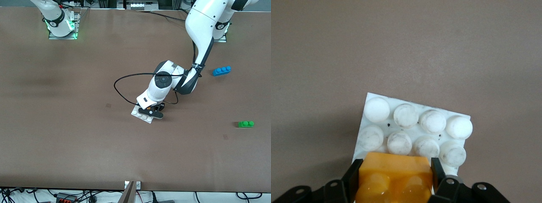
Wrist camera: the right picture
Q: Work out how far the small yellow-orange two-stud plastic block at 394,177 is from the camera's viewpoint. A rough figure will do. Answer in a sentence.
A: The camera's distance to the small yellow-orange two-stud plastic block at 394,177 comes out to 14 cm.
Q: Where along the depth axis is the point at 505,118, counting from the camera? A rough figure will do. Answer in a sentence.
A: The camera sees the point at 505,118 at a depth of 21 cm.
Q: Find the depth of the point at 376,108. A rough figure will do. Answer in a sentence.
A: In this image, the depth of the point at 376,108 is roughly 17 cm.
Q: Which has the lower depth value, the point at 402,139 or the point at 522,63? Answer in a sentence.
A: Between the point at 522,63 and the point at 402,139, the nearer to the camera turns out to be the point at 402,139.
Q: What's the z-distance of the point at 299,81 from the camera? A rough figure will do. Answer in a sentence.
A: The distance from the camera to the point at 299,81 is 18 cm.
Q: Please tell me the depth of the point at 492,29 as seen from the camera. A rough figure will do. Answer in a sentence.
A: The camera sees the point at 492,29 at a depth of 21 cm.
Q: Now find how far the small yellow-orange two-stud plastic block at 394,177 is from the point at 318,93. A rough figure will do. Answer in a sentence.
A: As the crow flies, the point at 318,93 to the small yellow-orange two-stud plastic block at 394,177 is 13 cm.
